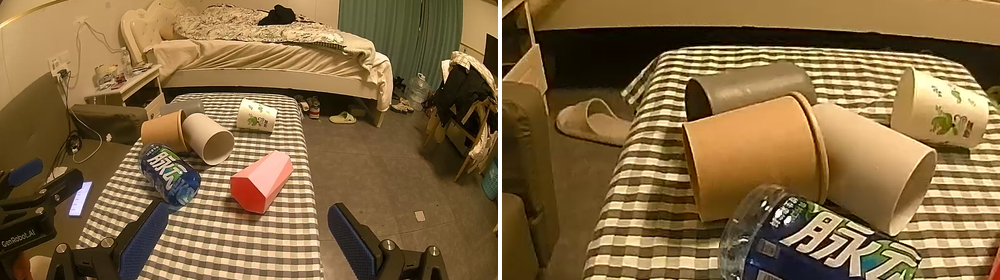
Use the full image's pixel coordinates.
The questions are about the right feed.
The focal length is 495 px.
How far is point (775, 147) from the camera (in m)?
0.321
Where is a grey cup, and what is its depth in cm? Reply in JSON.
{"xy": [748, 89], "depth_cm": 39.4}
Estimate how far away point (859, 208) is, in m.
0.338
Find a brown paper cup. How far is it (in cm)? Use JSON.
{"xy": [755, 154], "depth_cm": 31.9}
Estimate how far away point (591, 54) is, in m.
1.624
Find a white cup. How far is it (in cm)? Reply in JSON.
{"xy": [876, 165], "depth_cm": 32.3}
